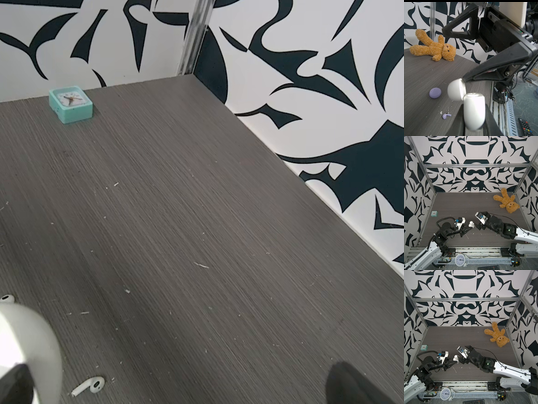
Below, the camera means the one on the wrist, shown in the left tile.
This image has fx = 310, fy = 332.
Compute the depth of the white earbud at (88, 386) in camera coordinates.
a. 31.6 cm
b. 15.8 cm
a.
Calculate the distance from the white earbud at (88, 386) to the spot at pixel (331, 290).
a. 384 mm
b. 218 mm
a.
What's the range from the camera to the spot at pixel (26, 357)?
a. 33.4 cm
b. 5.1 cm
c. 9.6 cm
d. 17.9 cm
c.
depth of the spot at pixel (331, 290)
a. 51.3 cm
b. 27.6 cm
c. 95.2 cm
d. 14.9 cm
a.
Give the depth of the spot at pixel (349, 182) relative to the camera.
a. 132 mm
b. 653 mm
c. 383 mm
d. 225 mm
b.
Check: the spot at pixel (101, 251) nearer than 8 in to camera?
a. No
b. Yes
a.
